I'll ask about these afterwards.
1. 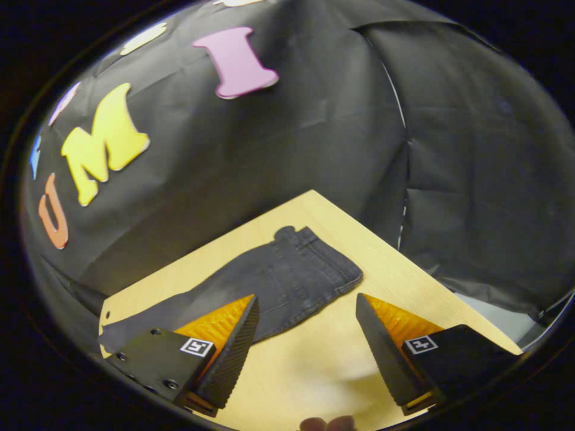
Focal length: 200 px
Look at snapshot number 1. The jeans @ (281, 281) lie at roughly 28 centimeters from the camera.
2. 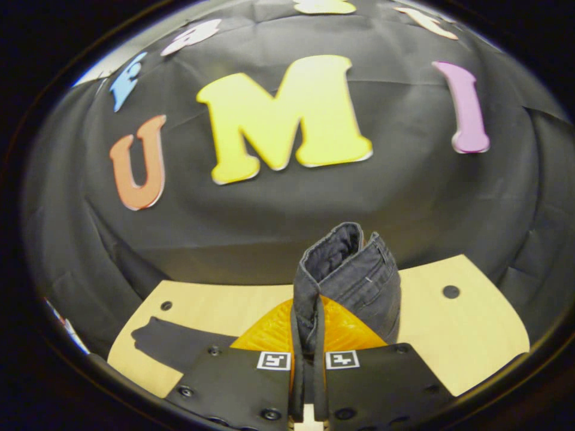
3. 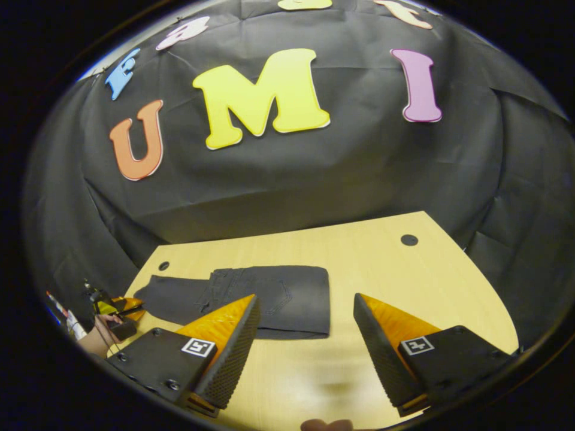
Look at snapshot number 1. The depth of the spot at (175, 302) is 32 centimeters.
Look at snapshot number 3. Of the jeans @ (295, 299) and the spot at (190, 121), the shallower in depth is the jeans @ (295, 299).
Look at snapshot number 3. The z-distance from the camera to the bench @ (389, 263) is 43 centimeters.
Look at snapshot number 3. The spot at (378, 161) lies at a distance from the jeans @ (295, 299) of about 47 centimeters.
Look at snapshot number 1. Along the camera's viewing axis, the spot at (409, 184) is 64 centimeters out.
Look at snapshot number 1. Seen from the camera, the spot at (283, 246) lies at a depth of 36 centimeters.
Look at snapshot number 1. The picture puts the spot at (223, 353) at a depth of 7 centimeters.
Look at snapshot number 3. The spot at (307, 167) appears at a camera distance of 51 centimeters.
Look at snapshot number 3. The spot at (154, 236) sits 70 centimeters from the camera.
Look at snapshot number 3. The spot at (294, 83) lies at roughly 39 centimeters from the camera.
